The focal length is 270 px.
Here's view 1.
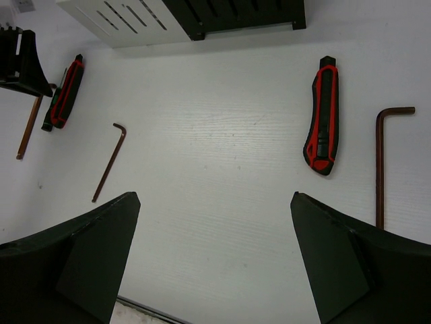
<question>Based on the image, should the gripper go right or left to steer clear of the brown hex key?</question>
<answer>left</answer>
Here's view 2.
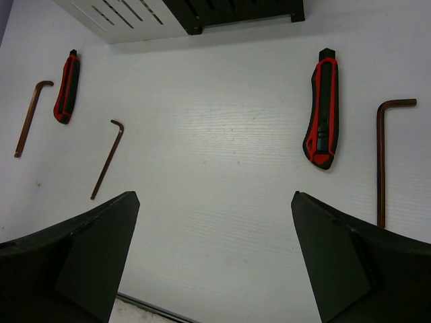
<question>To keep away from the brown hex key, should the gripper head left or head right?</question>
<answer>left</answer>
